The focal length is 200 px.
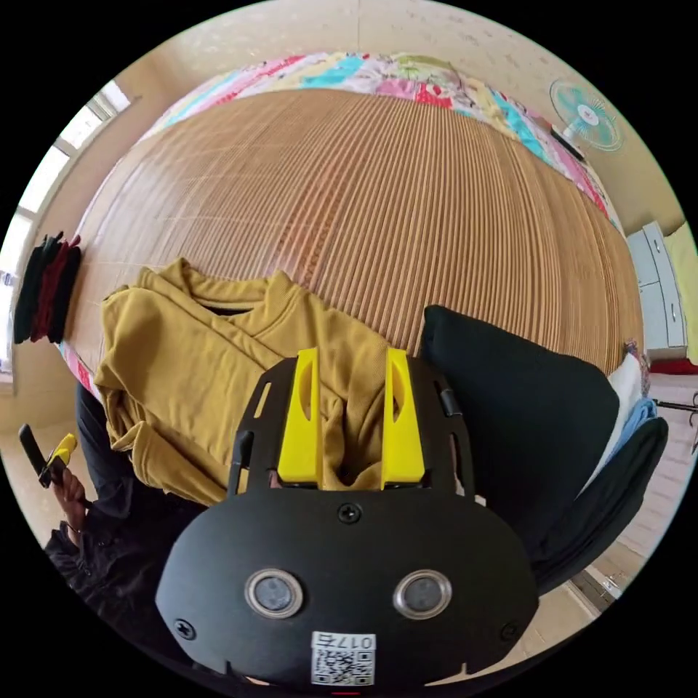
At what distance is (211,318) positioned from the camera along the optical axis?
177 millimetres

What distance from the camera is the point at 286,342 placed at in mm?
173

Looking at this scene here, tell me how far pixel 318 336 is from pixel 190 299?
153 mm

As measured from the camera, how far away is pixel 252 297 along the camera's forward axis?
0.179m

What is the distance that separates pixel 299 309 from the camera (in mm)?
174

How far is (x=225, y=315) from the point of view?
0.182 metres

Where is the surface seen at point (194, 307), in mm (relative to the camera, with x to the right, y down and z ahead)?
(-167, -53, 177)

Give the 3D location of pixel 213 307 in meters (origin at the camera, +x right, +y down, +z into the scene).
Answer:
(-0.143, -0.052, 0.181)

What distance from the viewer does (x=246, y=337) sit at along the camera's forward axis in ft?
0.568

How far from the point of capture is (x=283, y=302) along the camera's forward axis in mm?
175

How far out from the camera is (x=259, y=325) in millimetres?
174

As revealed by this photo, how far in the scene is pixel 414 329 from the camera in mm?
180

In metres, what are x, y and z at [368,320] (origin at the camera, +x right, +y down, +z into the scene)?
(0.016, -0.035, 0.186)
